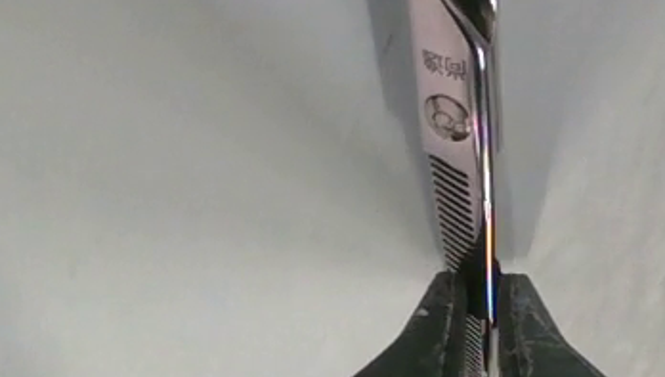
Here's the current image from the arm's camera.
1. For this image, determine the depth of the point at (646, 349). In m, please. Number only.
0.162
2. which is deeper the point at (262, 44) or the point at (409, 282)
point at (409, 282)
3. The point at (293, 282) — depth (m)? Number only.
0.164
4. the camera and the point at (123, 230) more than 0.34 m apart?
no
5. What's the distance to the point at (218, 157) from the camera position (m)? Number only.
0.147
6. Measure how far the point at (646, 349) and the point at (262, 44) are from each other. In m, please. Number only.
0.098
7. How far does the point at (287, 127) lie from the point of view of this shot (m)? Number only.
0.141
